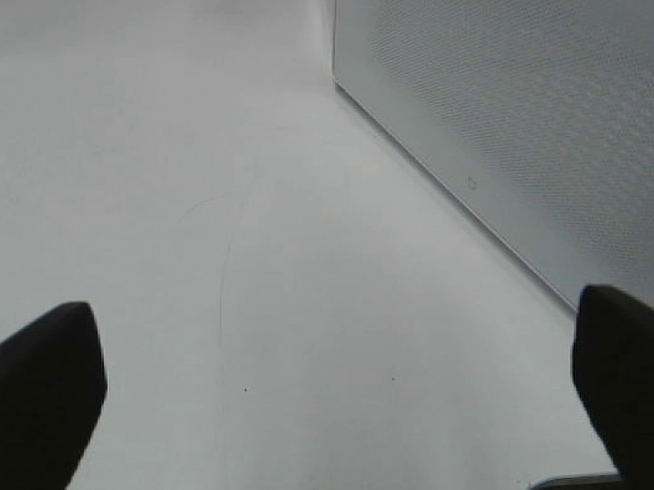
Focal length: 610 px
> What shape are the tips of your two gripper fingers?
The tips of the fingers are rounded.
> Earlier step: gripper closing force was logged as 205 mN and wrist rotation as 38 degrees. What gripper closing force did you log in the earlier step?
The gripper closing force was logged as 205 mN.
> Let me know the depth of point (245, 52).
540 mm
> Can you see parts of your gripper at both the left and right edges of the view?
Yes, a gripper finger shows at each side.
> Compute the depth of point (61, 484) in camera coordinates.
110 mm
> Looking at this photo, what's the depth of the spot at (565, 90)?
305 mm
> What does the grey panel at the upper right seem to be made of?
Perforated metal, it seems
